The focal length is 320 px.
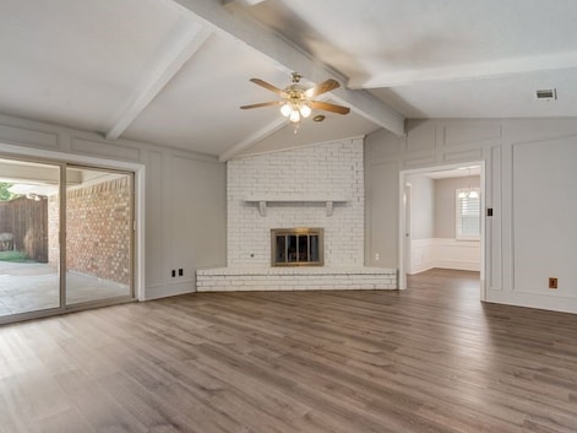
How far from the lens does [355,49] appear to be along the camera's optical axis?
3131mm

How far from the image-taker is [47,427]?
1.90m

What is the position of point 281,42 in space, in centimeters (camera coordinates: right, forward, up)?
(-5, 302, 158)

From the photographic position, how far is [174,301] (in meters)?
4.95

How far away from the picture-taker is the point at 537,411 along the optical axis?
5.91 ft

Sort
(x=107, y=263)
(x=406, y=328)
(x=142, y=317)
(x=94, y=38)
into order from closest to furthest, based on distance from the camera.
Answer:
(x=94, y=38) → (x=406, y=328) → (x=142, y=317) → (x=107, y=263)

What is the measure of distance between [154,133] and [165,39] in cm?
210

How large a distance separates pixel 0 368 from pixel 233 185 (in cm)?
401

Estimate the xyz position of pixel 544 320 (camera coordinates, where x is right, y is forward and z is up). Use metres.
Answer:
(3.00, 3.51, -1.22)

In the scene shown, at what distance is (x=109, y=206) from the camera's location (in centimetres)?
511

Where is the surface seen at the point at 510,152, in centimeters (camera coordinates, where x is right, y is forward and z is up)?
(309, 428, 88)

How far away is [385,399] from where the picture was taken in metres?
2.01

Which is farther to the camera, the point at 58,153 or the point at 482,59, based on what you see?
the point at 58,153

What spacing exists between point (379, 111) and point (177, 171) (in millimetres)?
3331

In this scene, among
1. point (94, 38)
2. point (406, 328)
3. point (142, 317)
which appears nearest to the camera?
point (94, 38)

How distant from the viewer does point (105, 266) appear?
513 cm

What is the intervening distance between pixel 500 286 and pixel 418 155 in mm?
2346

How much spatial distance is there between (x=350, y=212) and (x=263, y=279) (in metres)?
1.99

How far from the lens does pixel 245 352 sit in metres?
2.87

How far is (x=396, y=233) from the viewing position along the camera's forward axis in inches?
215

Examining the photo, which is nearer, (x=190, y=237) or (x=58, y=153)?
(x=58, y=153)

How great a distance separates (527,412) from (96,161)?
5.35 meters

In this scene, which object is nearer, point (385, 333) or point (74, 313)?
point (385, 333)
